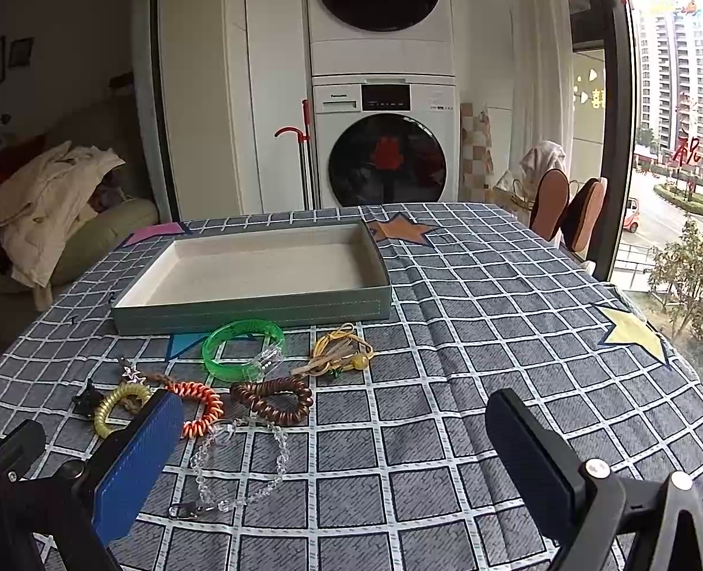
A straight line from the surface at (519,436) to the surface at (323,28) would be one thousand five hundred thirty-five millimetres long.
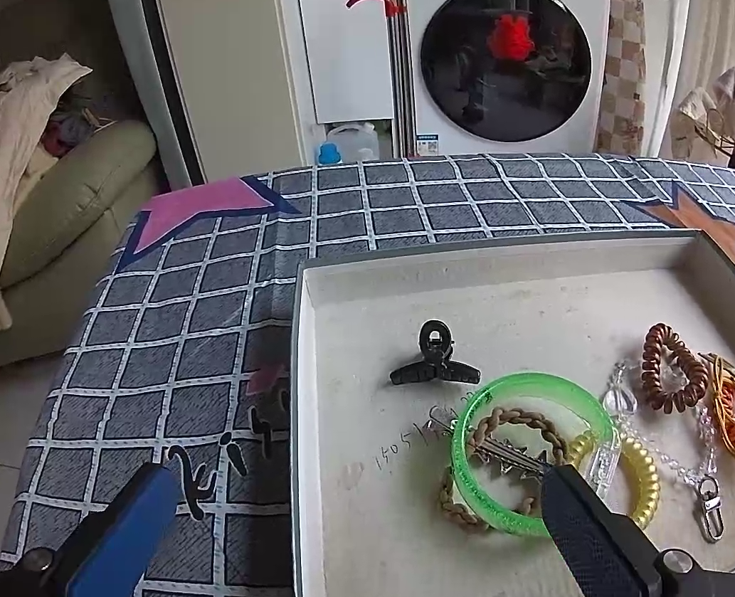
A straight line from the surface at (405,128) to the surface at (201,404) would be one thousand thirty-nine millimetres long.
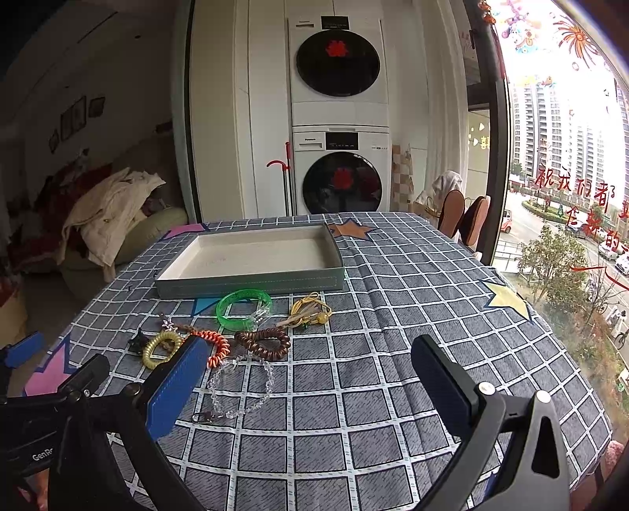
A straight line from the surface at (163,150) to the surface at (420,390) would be one thousand nine hundred fourteen millimetres long.
